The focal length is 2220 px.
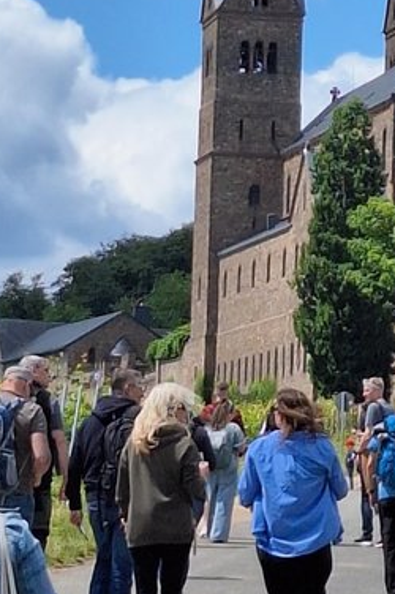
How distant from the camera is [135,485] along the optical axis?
42.6ft

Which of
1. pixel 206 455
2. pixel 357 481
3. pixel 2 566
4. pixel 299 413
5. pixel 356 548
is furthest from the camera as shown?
pixel 357 481

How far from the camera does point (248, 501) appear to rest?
12.5 meters

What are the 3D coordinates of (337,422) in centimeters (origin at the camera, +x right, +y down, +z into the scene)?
(389, 349, 6180)

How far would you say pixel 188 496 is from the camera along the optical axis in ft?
42.2

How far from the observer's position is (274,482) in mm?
12389

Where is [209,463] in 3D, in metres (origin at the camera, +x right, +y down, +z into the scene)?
(0.08, 1.15, 15.43)

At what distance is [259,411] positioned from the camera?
7628 cm

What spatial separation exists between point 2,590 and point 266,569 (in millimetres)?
6549

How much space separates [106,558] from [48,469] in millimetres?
820

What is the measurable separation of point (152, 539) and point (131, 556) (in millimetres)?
549

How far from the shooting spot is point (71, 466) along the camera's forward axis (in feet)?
45.4

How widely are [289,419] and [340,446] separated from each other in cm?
4357

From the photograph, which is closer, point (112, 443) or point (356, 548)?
point (112, 443)

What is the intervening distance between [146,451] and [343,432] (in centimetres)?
4364

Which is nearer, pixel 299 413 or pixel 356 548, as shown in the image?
pixel 299 413

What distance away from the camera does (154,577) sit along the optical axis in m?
13.0

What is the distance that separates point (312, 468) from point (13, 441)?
1779mm

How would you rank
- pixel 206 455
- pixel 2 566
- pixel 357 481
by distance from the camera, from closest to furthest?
pixel 2 566 < pixel 206 455 < pixel 357 481

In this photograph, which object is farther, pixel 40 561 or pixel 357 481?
pixel 357 481

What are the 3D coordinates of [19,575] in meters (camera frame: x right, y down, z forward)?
(-0.48, 0.75, 6.06)

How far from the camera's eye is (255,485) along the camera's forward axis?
41.0 ft

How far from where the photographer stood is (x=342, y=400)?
58.2 m
